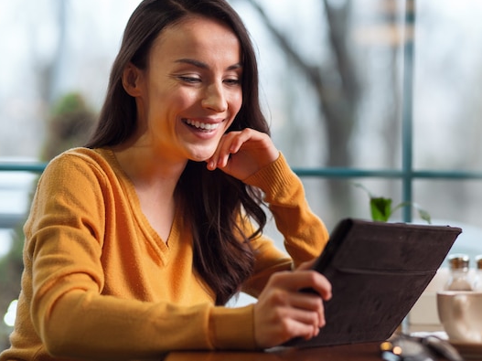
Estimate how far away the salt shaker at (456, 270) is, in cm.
237.3
